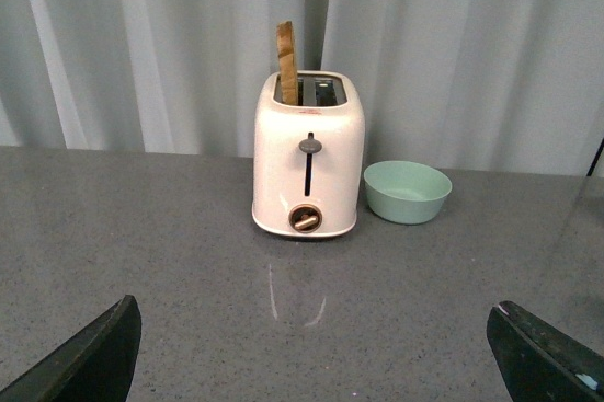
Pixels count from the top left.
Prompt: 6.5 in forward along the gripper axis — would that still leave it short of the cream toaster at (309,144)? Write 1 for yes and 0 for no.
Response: 1

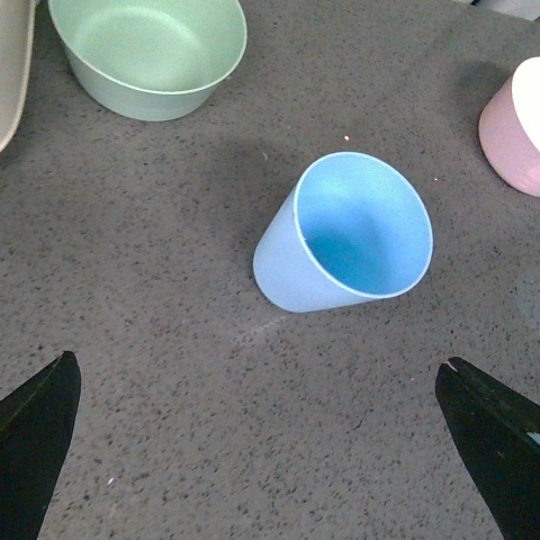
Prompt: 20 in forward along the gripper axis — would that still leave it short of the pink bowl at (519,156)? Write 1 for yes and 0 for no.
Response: 0

